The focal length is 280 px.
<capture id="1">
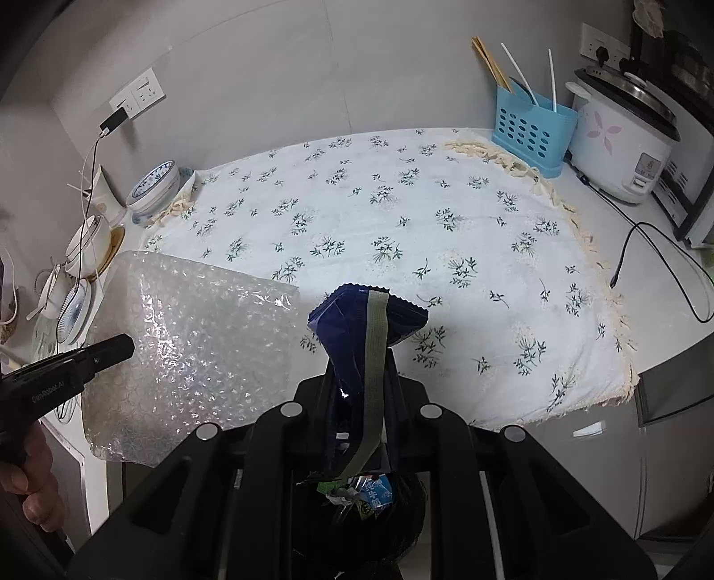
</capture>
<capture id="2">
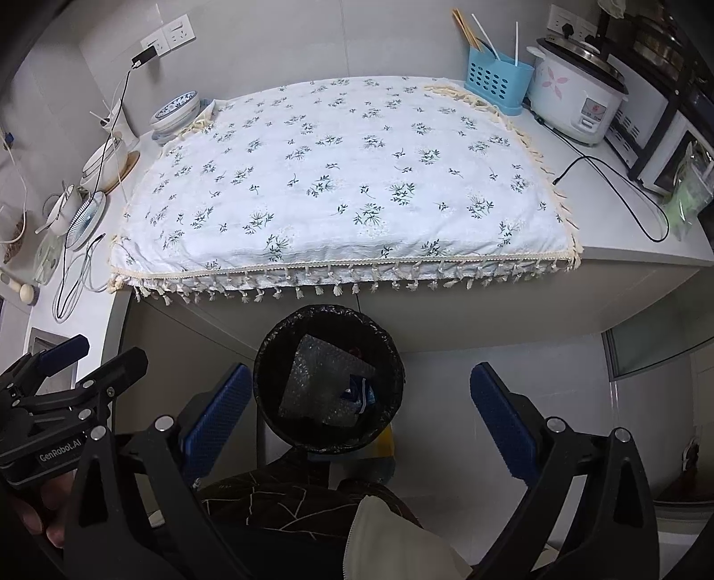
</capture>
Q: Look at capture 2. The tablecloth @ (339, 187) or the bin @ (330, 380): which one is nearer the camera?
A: the tablecloth
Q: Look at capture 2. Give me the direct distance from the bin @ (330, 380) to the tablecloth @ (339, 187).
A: 0.408 m
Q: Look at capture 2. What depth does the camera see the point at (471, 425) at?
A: 0.974 m
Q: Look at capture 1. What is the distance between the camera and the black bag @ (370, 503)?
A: 0.518 m
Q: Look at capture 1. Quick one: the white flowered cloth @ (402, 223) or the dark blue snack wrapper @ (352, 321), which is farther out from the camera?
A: the white flowered cloth
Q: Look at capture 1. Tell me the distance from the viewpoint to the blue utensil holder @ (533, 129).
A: 0.351 m
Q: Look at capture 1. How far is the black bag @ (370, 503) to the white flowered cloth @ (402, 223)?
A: 0.626 m
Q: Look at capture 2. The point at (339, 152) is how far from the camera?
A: 0.416 m
